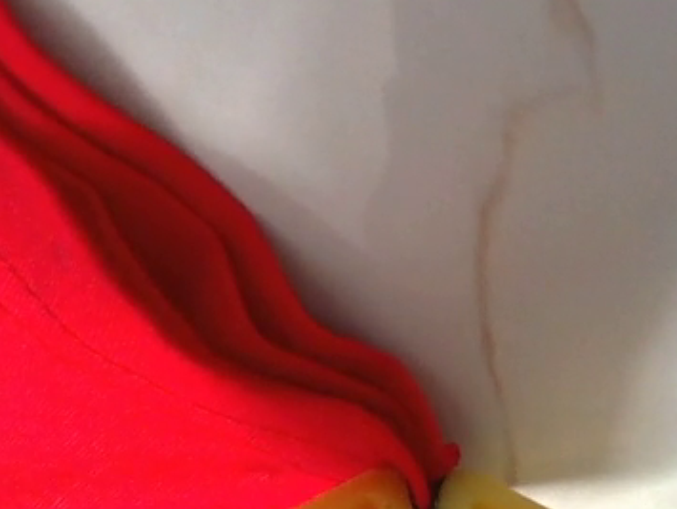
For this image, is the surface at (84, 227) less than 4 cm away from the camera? no
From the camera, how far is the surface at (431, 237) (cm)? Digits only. 7.8
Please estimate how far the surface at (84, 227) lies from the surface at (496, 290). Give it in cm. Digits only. 4.3
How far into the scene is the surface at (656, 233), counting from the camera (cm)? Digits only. 7.0
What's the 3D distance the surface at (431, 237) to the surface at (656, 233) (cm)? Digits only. 2.3
